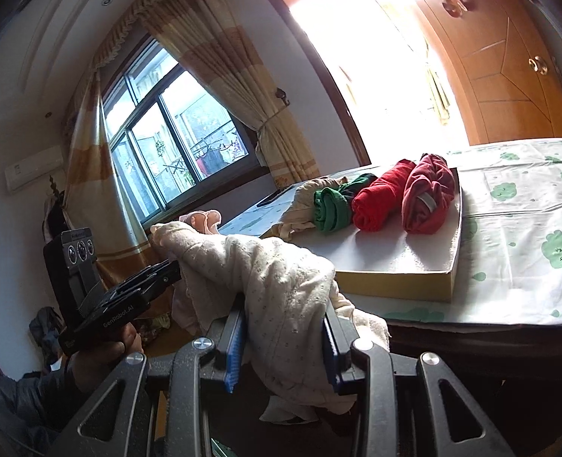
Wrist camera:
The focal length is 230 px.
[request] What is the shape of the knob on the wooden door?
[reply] Round
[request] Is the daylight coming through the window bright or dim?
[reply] Bright
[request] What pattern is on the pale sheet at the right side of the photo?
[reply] It has a pattern of green flowers or leaves on a pale background.
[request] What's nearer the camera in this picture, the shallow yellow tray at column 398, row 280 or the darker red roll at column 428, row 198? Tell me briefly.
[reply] The shallow yellow tray is the nearer one.
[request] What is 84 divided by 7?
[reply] It is 12
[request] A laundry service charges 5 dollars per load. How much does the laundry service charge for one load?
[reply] 5 dollars
